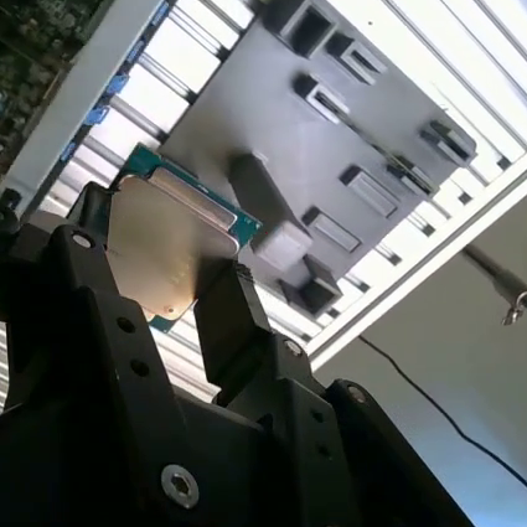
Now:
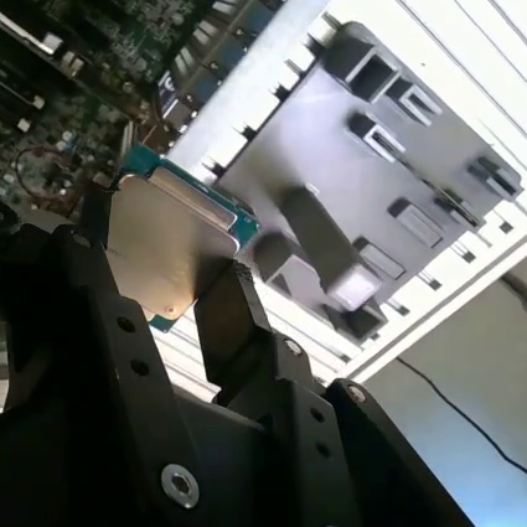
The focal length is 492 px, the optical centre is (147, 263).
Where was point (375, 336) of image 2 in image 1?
[333, 312]
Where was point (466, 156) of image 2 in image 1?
[418, 120]
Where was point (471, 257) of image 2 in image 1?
[431, 230]
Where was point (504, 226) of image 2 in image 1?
[462, 197]
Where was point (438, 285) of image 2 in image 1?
[398, 260]
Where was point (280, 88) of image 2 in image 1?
[221, 48]
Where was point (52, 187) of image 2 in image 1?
out of view
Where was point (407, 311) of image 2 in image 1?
[367, 288]
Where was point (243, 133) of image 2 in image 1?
[185, 96]
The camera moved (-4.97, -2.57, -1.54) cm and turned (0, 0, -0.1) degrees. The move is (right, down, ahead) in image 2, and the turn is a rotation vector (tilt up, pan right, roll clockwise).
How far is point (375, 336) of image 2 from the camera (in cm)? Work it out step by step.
In image 1: (333, 312)
Lens distortion: small
Without the rotation = (333, 312) rotated by (0, 0, 0.1) degrees = (333, 312)
Shift in x = 333 - 375 = -42 px
Pixels from centre = 333 - 147 = 186 px
Depth = (focal length * move right - pixels from centre * move ahead) / shift = (492 * (-4.97) - 186 * (-1.54)) / (-42) = (-2445.24 - (-286.44)) / (-42) = -2158.8 / (-42) = 51.4 cm
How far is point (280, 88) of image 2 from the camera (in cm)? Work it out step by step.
In image 1: (221, 48)
Lens distortion: small
Without the rotation = (221, 48) rotated by (0, 0, 0.1) degrees = (221, 48)
Shift in x = 221 - 280 = -59 px
Pixels from centre = 221 - 147 = 74 px
Depth = (focal length * move right - pixels from centre * move ahead) / shift = (492 * (-4.97) - 74 * (-1.54)) / (-59) = (-2445.24 - (-113.96)) / (-59) = -2331.28 / (-59) = 39.5 cm
